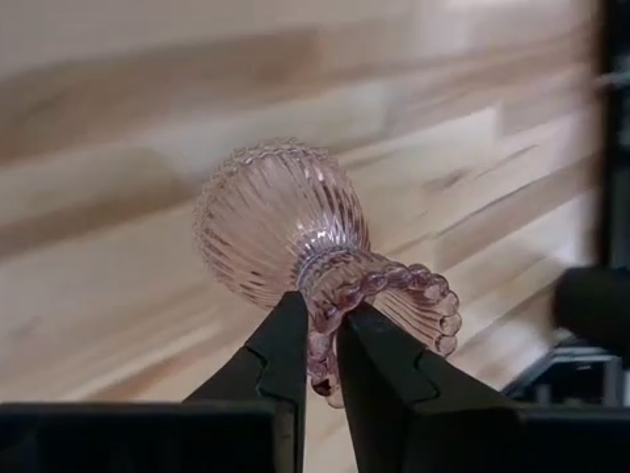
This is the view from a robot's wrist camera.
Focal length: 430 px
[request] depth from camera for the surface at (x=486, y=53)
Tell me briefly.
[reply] The surface at (x=486, y=53) is at a depth of 38.6cm.
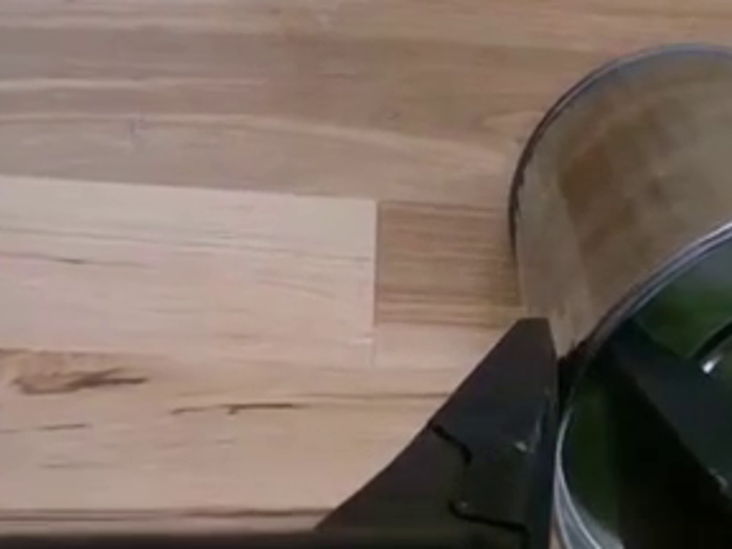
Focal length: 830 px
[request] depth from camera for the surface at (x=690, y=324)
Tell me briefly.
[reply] The surface at (x=690, y=324) is at a depth of 10.4cm.
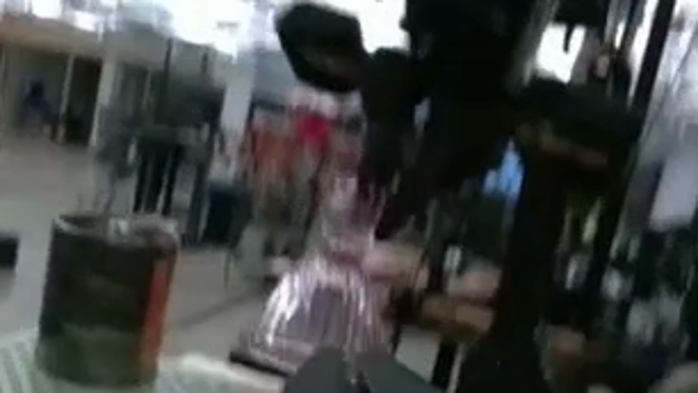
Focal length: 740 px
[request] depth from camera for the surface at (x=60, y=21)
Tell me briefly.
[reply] The surface at (x=60, y=21) is at a depth of 493.6cm.
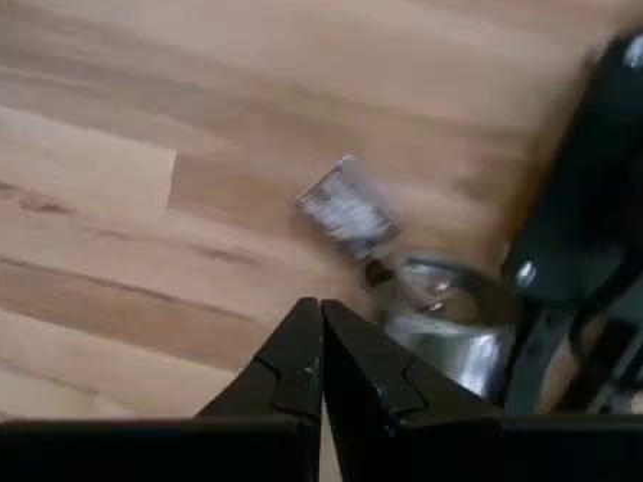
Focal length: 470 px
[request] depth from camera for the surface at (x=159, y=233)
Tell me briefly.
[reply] The surface at (x=159, y=233) is at a depth of 25.9cm.
